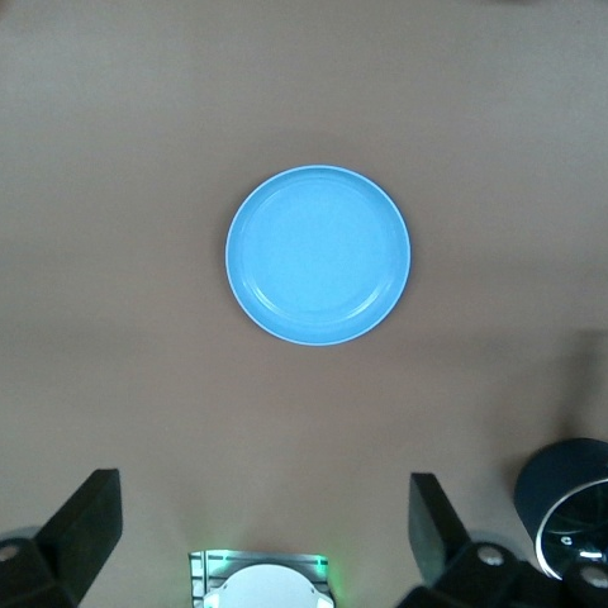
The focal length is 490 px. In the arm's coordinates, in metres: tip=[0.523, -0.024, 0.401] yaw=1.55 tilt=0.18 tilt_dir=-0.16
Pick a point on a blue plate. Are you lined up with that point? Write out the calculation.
Blue plate: at (317, 246)
Spot straight below the gripper: (297, 254)
Error right in the picture ≈ 0.022 m
Error up in the picture ≈ 0.009 m
Picture right, in the arm's axes = (cos(yaw), sin(yaw)) = (cos(1.55), sin(1.55)) = (0.021, 1.000)
Picture up, in the arm's axes = (-sin(yaw), cos(yaw)) = (-1.000, 0.021)
Move = error right * picture right + error up * picture up = 0.022 * (0.021, 1.000) + 0.009 * (-1.000, 0.021) = (-0.009, 0.022) m
Goal = tip + move = (0.523, -0.024) + (-0.009, 0.022) = (0.514, -0.002) m
Length of the move = sqrt((-0.009)^2 + 0.022^2) = 0.024 m
Lined up (within 0.02 m)? 0.024 >= 0.02, so no
